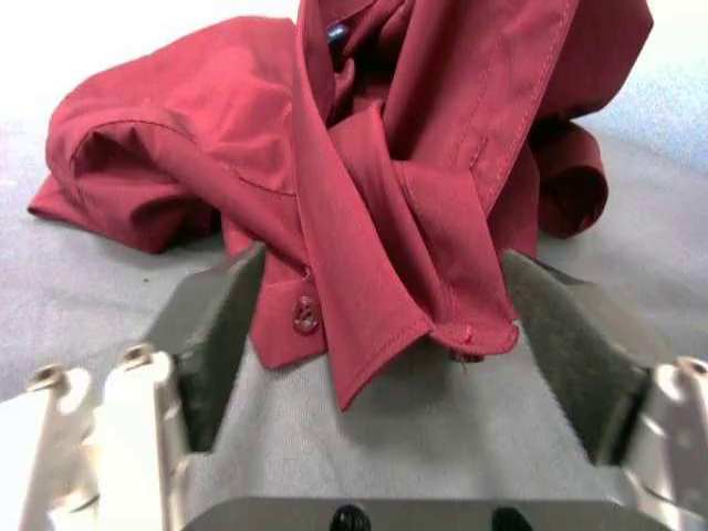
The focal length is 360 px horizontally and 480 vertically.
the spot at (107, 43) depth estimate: 44 centimeters
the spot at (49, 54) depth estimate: 42 centimeters
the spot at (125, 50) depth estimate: 45 centimeters
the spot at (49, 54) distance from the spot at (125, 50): 8 centimeters
